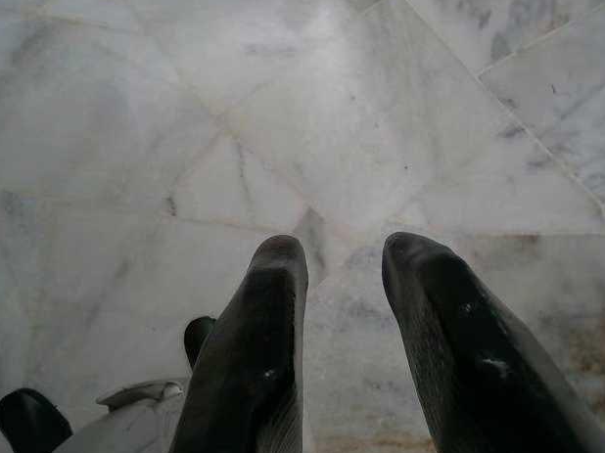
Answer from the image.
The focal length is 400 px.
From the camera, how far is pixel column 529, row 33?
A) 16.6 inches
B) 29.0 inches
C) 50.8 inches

B

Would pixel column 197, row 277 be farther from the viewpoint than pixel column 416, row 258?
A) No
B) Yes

B

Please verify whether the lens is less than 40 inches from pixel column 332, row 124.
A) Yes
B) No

A

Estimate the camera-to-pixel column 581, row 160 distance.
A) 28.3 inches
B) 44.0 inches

A

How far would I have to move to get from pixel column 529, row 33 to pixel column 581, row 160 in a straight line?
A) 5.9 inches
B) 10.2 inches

B

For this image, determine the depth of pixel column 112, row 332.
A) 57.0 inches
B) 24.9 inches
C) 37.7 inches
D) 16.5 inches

B

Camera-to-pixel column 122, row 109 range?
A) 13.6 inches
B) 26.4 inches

B

